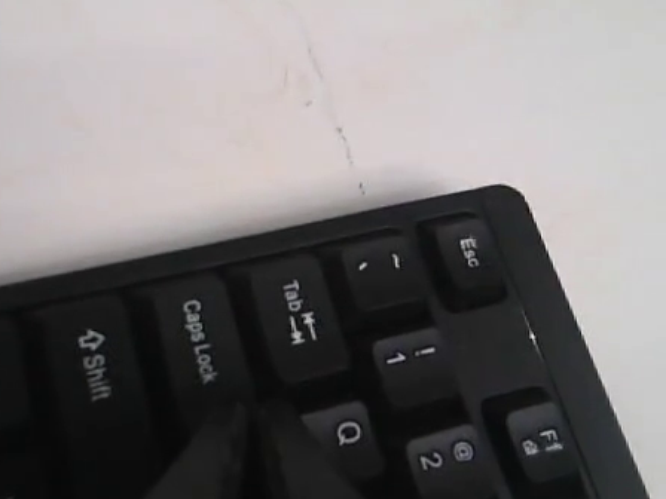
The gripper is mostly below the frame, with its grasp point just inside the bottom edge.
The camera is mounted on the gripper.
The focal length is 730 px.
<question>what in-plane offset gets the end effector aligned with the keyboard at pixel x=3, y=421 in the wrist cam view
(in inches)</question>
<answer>1.6 left, 0.4 up</answer>
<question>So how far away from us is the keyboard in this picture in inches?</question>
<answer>4.8</answer>
